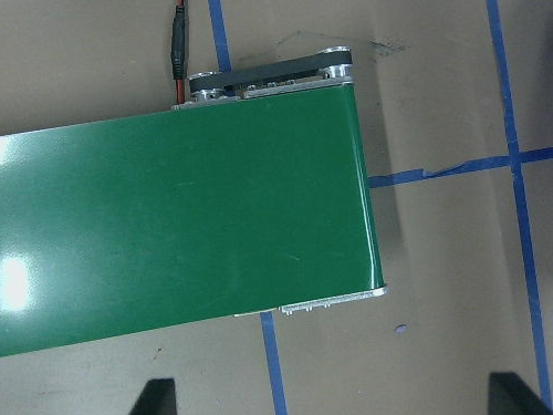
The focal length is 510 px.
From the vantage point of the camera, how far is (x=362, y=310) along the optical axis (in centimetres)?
44.4

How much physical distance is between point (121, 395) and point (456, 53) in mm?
408

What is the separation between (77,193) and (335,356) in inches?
9.85

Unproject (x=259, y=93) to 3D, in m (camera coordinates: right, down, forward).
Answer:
(-0.012, -0.081, 0.363)

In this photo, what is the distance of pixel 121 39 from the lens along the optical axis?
0.419 meters

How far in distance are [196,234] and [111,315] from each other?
8.2cm

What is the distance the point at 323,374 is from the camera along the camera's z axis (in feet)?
1.463

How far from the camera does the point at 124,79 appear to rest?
421 millimetres

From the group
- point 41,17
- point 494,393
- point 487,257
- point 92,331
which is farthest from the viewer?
point 487,257

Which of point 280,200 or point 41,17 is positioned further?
point 41,17

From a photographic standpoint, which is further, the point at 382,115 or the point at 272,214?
the point at 382,115

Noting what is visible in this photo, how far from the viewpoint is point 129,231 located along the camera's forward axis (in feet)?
1.195

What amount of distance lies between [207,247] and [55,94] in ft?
0.606

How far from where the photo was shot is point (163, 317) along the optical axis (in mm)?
366

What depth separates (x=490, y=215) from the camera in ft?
1.464

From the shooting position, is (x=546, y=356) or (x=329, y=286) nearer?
(x=329, y=286)

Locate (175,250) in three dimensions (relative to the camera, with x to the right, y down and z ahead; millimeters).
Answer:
(-72, 31, 366)

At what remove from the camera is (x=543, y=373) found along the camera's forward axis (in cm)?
45.8

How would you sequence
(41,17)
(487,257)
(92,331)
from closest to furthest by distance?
(92,331) < (41,17) < (487,257)

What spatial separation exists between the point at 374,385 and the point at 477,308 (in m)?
0.114

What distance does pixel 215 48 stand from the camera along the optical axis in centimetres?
42.4

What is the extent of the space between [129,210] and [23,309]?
0.326 ft

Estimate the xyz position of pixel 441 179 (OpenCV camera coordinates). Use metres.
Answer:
(0.145, -0.024, 0.442)
